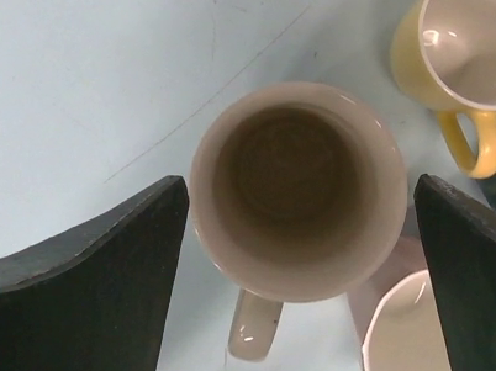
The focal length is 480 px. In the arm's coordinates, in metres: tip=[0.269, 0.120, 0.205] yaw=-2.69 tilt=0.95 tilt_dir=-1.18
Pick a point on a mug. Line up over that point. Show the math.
Mug: pixel (300, 184)
Spot straight below the gripper: (280, 172)
Error right in the picture ≈ 0.014 m
Error up in the picture ≈ -0.009 m
Picture right, in the arm's axes = (cos(yaw), sin(yaw)) = (cos(-2.69), sin(-2.69)) = (-0.900, -0.436)
Picture up, in the arm's axes = (-sin(yaw), cos(yaw)) = (0.436, -0.900)
Move = error right × picture right + error up × picture up = 0.014 × (-0.900, -0.436) + (-0.009) × (0.436, -0.900) = (-0.017, 0.002) m
Goal = tip + move = (0.269, 0.120) + (-0.017, 0.002) = (0.252, 0.122) m
Length of the move = √((-0.017)² + 0.002²) = 0.017 m
Lined up before moving (within 0.02 m)? 0.017 < 0.02, so yes
